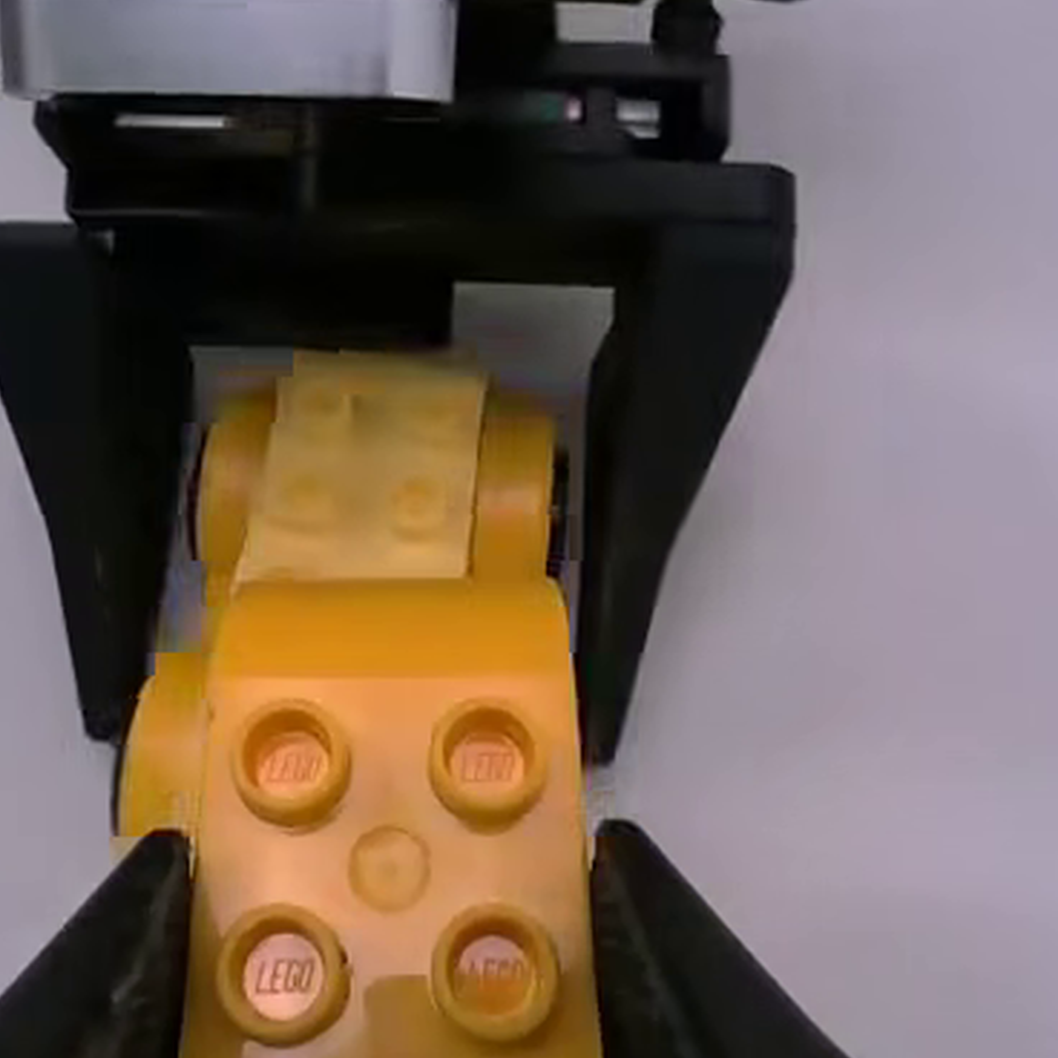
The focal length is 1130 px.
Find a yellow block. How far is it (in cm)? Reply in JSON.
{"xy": [389, 955], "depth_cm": 8.5}
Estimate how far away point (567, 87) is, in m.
0.156
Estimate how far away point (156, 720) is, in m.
0.126
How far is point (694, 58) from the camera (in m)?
0.156
